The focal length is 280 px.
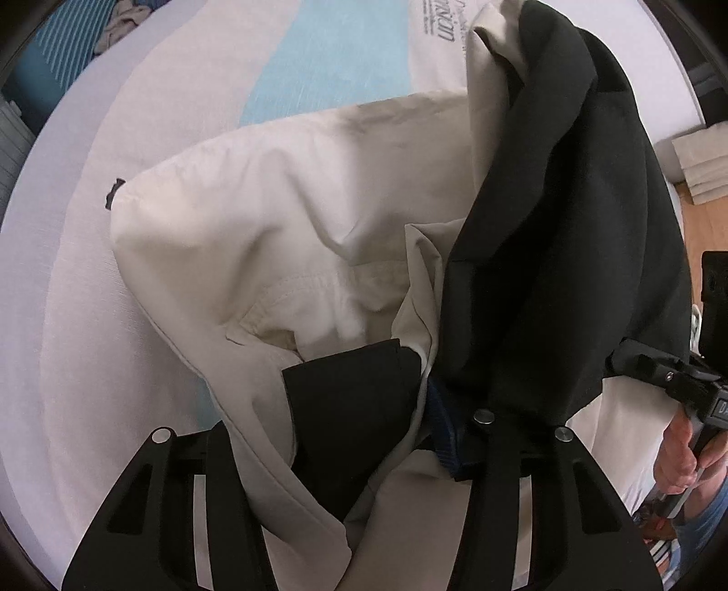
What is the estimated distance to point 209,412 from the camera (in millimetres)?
157

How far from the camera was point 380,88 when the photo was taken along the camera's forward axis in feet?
0.852

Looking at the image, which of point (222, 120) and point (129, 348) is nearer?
point (129, 348)

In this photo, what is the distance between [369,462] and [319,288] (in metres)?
0.097

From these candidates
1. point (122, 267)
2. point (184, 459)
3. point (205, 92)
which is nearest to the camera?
point (184, 459)

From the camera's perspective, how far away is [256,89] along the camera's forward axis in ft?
0.675

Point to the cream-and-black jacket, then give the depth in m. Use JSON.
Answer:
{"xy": [291, 237], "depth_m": 0.156}

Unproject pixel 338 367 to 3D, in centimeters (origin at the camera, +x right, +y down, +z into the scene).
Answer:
(-0.9, 2.6, 10.4)

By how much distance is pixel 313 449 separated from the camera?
0.092m

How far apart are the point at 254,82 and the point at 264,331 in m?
0.251

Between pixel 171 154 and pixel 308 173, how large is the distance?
0.442 ft

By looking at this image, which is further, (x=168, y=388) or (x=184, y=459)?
(x=168, y=388)

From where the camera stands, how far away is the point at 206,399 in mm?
158

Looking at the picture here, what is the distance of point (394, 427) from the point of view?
0.324ft

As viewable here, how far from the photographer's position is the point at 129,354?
142 mm

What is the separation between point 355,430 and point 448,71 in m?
0.400

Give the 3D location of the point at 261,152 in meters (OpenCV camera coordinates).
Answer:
(-0.065, -0.094, 0.155)

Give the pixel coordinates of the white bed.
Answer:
(68, 364)

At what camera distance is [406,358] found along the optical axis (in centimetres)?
10.8
